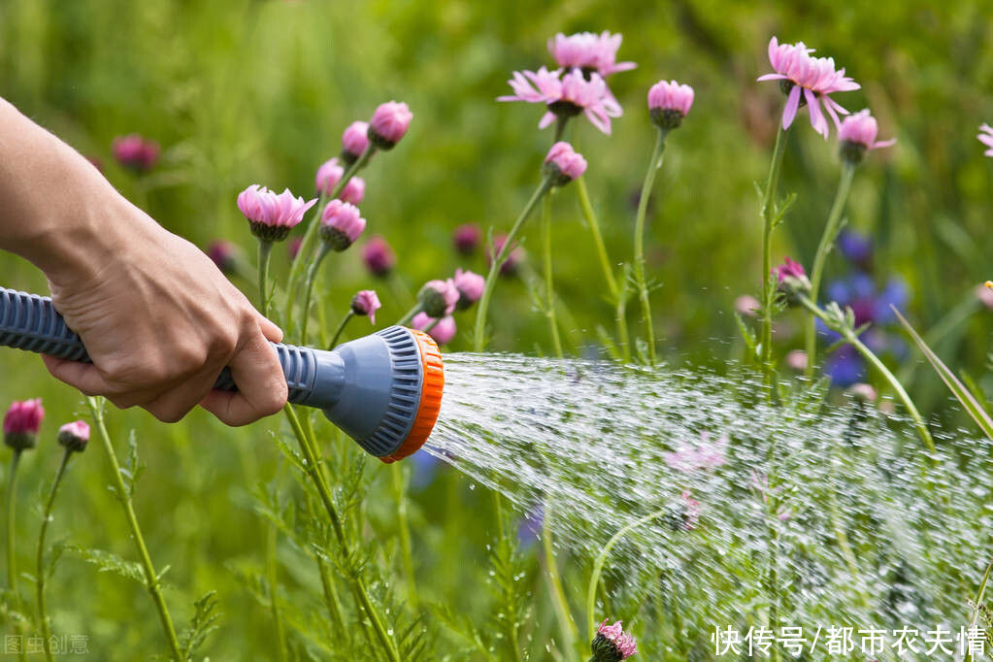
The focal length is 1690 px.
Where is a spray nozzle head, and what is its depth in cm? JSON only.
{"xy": [380, 390], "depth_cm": 73.2}
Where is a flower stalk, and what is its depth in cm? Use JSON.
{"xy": [640, 239], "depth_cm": 83.3}
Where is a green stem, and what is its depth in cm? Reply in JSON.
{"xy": [768, 255], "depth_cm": 79.6}
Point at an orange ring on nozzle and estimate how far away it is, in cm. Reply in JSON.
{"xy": [426, 397], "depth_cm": 73.1}
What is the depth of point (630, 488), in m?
0.826
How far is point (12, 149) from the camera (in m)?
0.648
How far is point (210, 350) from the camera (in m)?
0.690
